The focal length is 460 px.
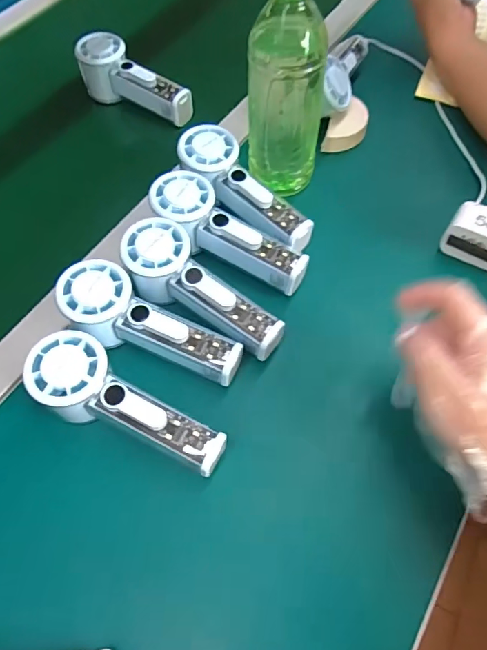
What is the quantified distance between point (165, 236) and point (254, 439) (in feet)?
0.595

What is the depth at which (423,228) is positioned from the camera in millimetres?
461

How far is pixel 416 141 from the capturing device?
0.526 meters

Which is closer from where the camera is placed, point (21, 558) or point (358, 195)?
point (21, 558)

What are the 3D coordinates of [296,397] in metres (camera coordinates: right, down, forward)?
(0.044, 0.060, 0.389)

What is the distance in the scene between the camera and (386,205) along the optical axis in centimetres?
48.4

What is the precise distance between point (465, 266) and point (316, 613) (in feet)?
1.051

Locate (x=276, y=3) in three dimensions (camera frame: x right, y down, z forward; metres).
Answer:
(0.025, -0.242, 0.349)

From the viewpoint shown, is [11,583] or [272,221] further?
[272,221]

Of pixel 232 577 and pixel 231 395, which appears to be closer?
pixel 232 577

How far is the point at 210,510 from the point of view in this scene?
349 mm

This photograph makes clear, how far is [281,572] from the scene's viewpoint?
34.0cm

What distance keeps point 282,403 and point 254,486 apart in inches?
2.75

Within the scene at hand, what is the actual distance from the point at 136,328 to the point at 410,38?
523 mm

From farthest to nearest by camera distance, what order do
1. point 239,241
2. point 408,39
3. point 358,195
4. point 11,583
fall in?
point 408,39 > point 358,195 > point 239,241 > point 11,583

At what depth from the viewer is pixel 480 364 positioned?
0.282 m

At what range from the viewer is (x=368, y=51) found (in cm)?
57.8

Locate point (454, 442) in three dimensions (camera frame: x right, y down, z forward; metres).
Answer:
(0.126, 0.070, 0.277)

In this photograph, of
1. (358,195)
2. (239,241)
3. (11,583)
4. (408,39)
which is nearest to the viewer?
(11,583)

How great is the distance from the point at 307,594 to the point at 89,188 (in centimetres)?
55.4

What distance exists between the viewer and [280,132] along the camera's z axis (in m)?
0.416

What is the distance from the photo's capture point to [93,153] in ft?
2.055

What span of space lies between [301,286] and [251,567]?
0.776 ft
